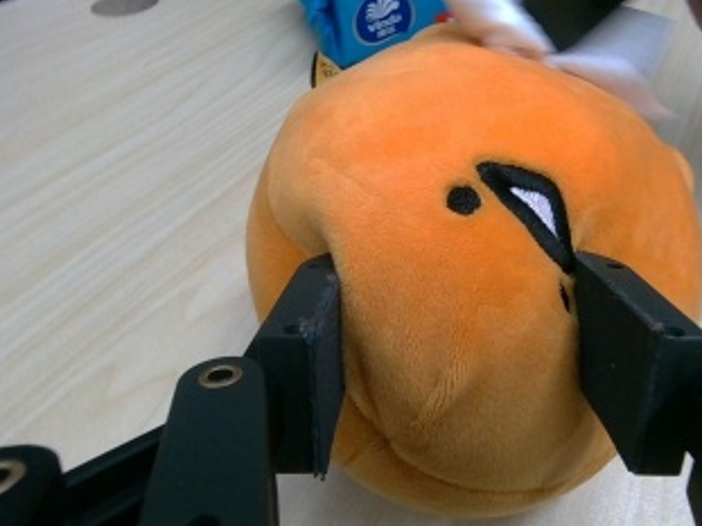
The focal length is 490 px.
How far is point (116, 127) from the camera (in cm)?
27.0
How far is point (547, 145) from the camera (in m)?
0.09
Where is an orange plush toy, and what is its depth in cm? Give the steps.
Location: (459, 165)
Edge pixels: (268, 159), (576, 343)
Span in the image = sqrt((576 - 268)^2 + (343 - 159)^2) = 359 px
Actual span ≈ 7.1 cm
Depth = focal length * actual span / span in the image = 490 * 7.1 / 359 = 9.7 cm
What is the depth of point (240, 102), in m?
0.29
